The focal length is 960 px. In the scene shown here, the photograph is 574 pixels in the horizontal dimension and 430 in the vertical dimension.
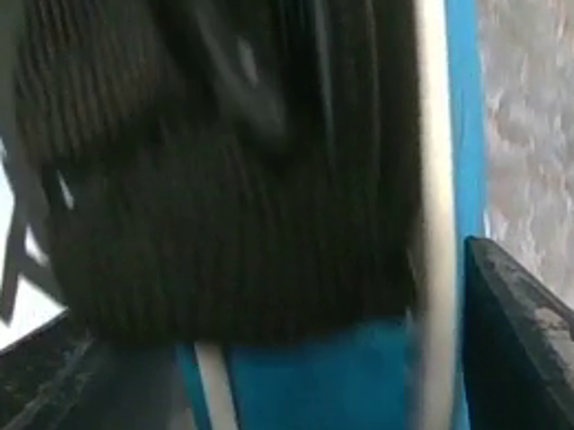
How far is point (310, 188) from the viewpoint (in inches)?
4.51

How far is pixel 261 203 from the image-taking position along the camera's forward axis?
0.377 ft

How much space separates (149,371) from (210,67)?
0.038 metres

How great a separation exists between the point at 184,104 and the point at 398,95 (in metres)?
0.025

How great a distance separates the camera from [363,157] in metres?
0.113

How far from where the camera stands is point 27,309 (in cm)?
33.8

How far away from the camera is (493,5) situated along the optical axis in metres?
0.305

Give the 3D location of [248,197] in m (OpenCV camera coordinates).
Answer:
(-0.004, -0.002, 0.115)

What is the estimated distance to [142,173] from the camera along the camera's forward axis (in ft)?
0.379

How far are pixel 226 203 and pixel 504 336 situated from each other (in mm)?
36

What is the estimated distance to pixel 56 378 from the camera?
0.093 meters

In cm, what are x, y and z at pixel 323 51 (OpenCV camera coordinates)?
(0.4, -1.9, 11.0)

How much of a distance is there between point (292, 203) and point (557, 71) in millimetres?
221

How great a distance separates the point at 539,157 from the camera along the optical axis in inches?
12.86

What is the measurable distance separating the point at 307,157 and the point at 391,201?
0.038ft

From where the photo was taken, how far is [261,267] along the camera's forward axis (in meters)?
0.117

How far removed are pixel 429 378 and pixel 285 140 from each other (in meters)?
0.037

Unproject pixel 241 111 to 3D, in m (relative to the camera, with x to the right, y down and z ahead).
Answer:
(-0.005, -0.012, 0.112)
